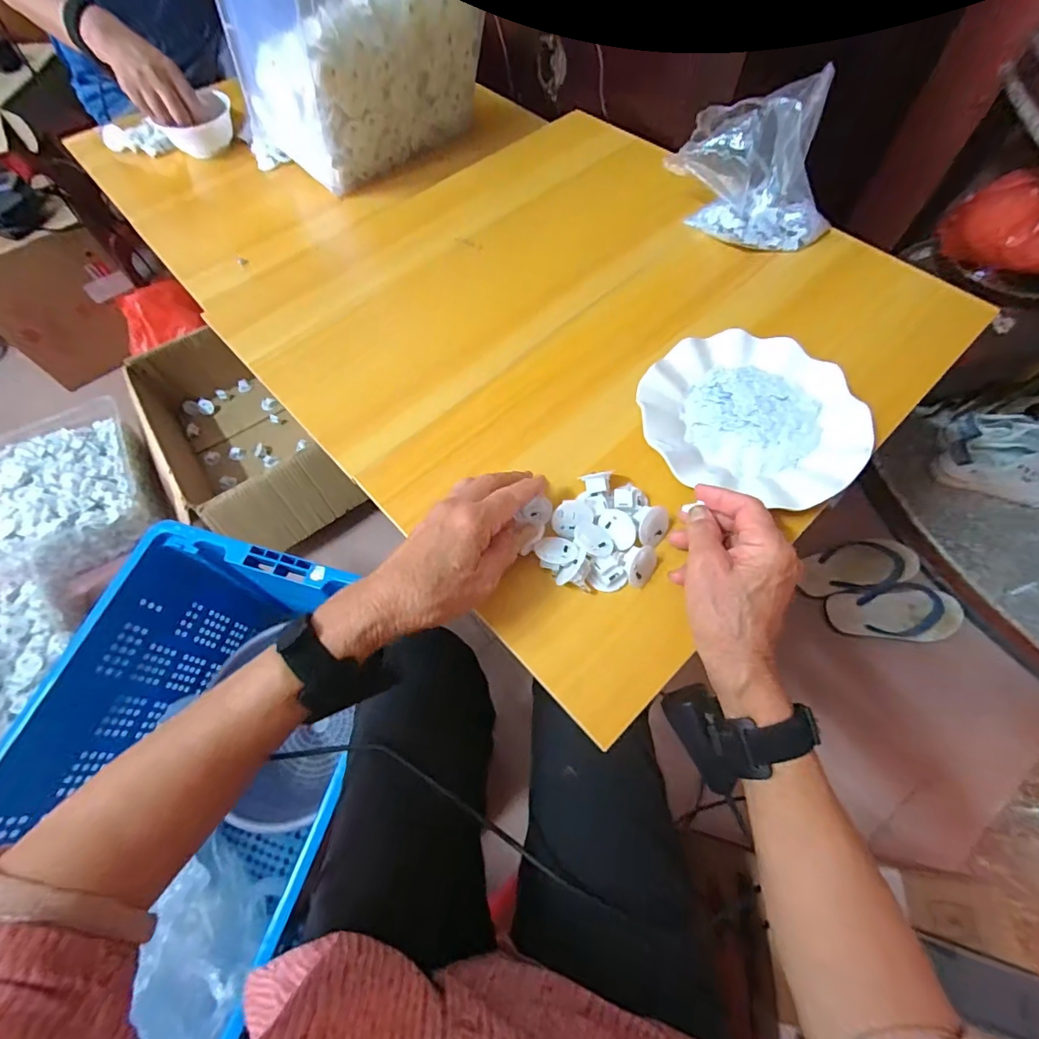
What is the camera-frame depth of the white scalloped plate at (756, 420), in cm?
43.5
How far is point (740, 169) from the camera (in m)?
0.475
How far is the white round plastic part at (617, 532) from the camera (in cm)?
38.5
